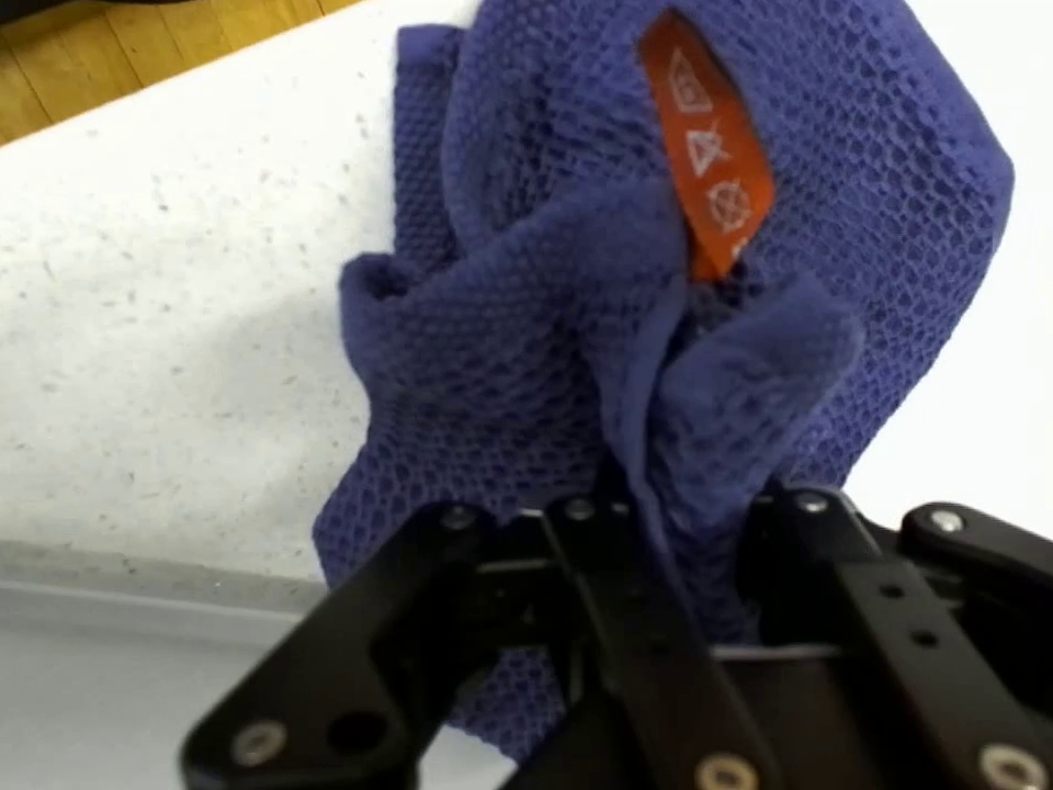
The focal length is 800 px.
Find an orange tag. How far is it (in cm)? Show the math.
Pixel: (721, 168)
Endpoints: (666, 151), (755, 130)
Apparent span = √((755 - 666)² + (151 - 130)²) = 91 px
True span ≈ 1.7 cm
Distance = focal length · true span / apparent span = 800 · 1.7 / 91 = 14.9 cm
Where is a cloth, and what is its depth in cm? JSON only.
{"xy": [545, 352], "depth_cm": 14.5}
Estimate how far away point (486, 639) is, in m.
0.122
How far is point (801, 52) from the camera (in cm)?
15.1
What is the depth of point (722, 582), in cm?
14.2
